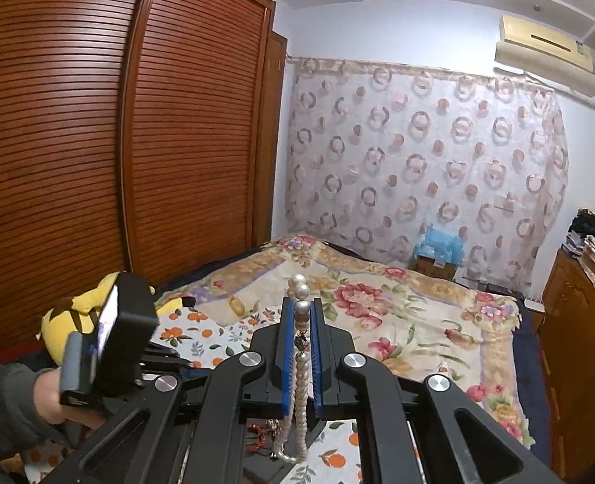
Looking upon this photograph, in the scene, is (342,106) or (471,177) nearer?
(471,177)

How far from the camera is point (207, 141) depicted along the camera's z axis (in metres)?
1.07

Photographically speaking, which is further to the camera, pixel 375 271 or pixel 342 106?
pixel 342 106

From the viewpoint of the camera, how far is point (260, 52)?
3.709ft

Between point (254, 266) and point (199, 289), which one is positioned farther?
point (254, 266)

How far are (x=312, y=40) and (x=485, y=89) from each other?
150.1 cm

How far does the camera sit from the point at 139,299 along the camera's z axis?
17.4 centimetres

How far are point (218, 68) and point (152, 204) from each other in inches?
25.72

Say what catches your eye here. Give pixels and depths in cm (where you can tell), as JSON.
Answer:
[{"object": "wardrobe", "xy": [83, 142], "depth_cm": 63.5}, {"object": "box", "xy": [268, 467], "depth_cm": 22.9}, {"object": "pearl necklace", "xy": [301, 383]}]

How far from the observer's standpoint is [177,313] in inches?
20.44

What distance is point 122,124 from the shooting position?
0.71m

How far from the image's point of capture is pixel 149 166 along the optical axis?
2.841 feet

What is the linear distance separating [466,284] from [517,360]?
1133mm

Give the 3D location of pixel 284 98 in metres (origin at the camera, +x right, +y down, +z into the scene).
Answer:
(-0.121, -1.254, 2.136)

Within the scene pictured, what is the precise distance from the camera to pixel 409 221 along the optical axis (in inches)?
76.96

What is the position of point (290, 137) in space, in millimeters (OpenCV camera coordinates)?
(-62, -918, 2265)

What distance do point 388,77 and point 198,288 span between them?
6.327 feet

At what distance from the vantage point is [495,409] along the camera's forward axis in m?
0.53
